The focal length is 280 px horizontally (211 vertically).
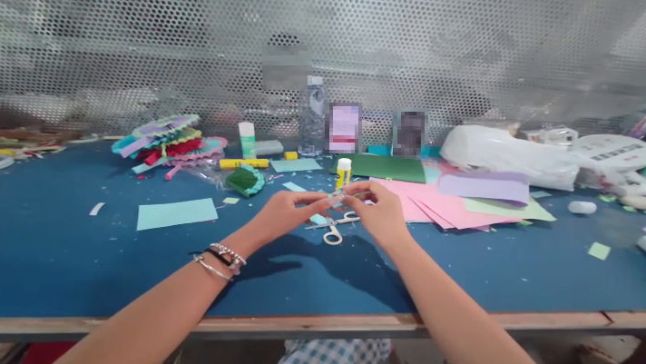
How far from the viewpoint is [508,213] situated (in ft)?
1.647

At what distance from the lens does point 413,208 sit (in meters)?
0.506

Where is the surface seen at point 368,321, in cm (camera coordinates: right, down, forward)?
(4.8, 19.8, 29.0)

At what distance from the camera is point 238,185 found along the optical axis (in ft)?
1.766

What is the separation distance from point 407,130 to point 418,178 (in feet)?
0.649

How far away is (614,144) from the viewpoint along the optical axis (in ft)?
2.159

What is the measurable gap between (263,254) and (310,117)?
477 mm

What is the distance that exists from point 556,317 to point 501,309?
2.55 inches

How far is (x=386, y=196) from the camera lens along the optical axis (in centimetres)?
35.7

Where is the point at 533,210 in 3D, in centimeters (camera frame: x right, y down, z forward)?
(39.7, 7.2, 51.9)

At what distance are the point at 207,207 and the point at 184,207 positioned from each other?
0.121ft

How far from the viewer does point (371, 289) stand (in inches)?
12.81

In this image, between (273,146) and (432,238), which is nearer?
(432,238)

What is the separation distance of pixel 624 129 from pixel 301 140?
839 millimetres

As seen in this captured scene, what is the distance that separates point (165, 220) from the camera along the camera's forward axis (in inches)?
17.23

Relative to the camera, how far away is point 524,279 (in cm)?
36.3

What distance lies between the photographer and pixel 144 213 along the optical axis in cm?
45.2

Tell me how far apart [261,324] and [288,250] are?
12.7 centimetres

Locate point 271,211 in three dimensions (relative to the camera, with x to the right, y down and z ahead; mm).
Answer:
(-62, 48, 343)
